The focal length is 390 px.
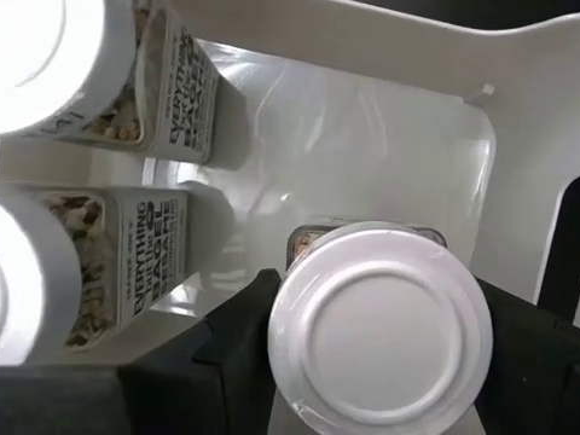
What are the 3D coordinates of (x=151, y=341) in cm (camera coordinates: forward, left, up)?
(16.5, 5.6, -5.1)

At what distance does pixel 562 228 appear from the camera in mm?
134

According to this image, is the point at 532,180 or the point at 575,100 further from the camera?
the point at 532,180

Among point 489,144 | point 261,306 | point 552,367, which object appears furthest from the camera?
point 489,144

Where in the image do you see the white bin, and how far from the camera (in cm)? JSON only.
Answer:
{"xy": [564, 144], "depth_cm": 12.9}

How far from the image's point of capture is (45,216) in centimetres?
8.5

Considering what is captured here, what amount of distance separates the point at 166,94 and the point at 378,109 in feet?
0.334

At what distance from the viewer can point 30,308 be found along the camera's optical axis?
0.078 meters

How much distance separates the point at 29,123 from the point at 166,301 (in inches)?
5.13

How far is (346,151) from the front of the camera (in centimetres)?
18.1

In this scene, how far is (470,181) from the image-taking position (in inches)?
7.02

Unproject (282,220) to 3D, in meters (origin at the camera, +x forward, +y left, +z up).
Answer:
(0.185, 0.003, -0.001)

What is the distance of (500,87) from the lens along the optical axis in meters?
0.152

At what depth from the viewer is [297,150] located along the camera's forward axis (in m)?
0.182

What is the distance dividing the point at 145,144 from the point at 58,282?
4.1cm

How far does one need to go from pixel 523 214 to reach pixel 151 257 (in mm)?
141

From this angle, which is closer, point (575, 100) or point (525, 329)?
point (525, 329)

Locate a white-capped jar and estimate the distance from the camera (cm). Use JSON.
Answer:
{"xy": [378, 342], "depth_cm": 7.3}

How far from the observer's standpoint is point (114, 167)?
18.7 cm
